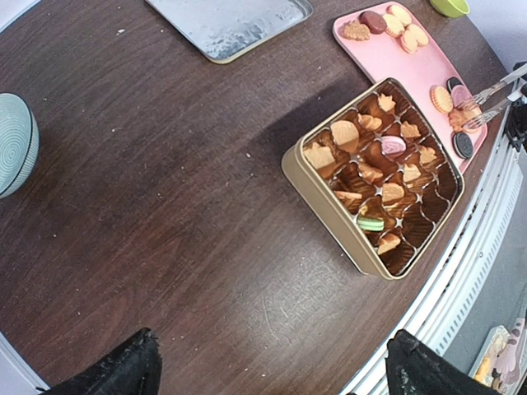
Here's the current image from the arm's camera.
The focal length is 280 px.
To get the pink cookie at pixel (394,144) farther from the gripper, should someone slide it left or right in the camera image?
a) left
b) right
b
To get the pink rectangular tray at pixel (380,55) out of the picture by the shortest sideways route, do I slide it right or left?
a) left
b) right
b
